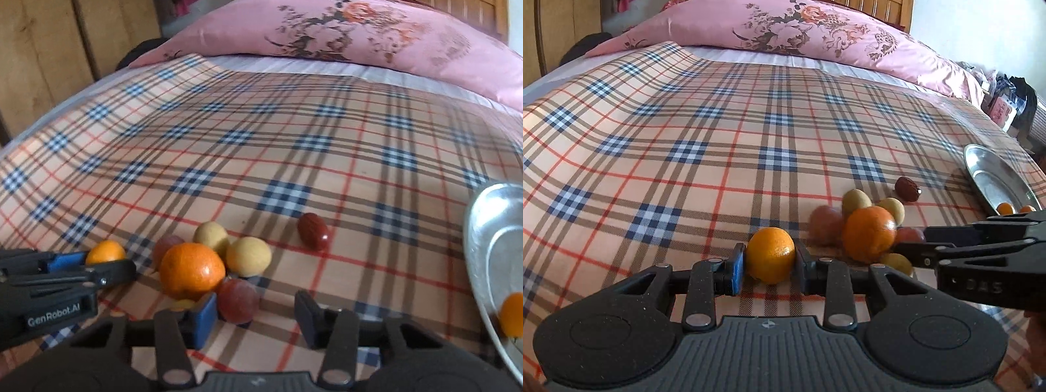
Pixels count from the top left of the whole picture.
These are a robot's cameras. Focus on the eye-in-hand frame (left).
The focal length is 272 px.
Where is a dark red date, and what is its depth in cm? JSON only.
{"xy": [313, 231], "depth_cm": 18.8}
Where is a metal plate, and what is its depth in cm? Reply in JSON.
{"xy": [484, 241], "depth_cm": 17.1}
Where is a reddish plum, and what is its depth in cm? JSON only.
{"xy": [238, 301], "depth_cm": 15.3}
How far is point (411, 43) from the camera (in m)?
0.491
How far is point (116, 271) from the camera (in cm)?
18.0
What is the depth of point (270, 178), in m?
0.256
